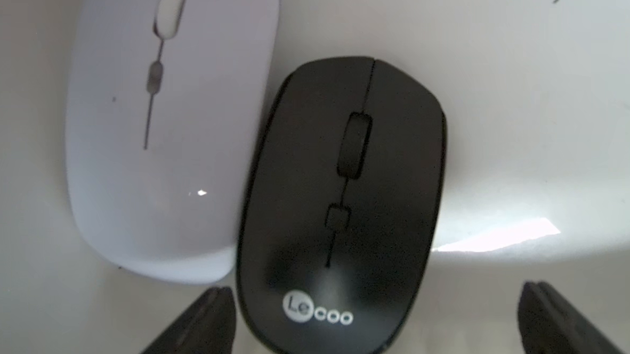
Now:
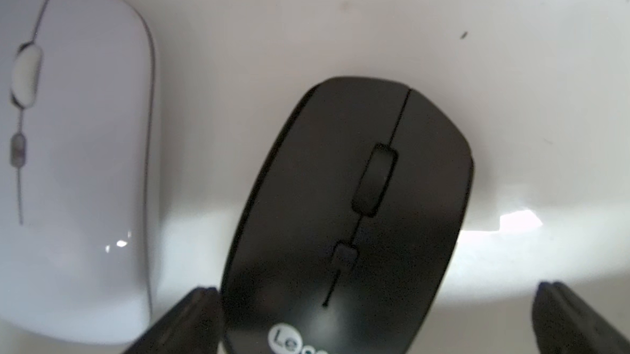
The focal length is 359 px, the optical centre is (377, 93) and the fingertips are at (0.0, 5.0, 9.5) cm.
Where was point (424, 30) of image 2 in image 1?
out of view
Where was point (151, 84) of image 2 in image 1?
[276, 33]
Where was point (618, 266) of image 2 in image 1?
out of view
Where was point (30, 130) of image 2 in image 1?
[167, 60]
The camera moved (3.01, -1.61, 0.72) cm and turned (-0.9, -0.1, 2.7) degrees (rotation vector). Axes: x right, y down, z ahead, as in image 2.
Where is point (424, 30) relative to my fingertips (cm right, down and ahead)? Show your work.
Same point in image 1: out of view, so can't triangulate
Depth by eye ≈ 10.6 cm
Right of the camera ≈ 1.4 cm
Down from the camera ≈ -1.7 cm
Offset = (right, down, depth) − fingertips = (1.4, -1.7, 10.6) − (0.0, 5.0, 9.5) = (1.4, -6.7, 1.1) cm
Would closing now pinch that exact spot? no
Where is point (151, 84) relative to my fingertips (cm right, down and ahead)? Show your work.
Same point in image 1: (276, 33)
Lens distortion: small
With the camera's turn undone = (276, 33) rotated by (0.9, 0.1, -2.7) degrees = (274, 32)
Shift in x = 274 − 151 = 123 px
Pixels from centre = 274 − 377 = -103 px
Depth = (focal length × move right − pixels from centre × move ahead) / shift = (359 × 3.01 − (-103) × 0.72) / 123 = (1080.59 − (-74.16)) / 123 = 1154.75 / 123 = 9.4 cm
Right of the camera = (x − centre x) × depth / focal length = (151 − 377) × 9.4 / 359 = -5.9 cm
Down from the camera = (y − centre y) × depth / focal length = (84 − 93) × 9.4 / 359 = -0.2 cm
Offset = (right, down, depth) − fingertips = (-5.9, -0.2, 9.4) − (0.0, 5.0, 9.5) = (-5.9, -5.2, -0.1) cm
Would closing now pinch that exact spot? no
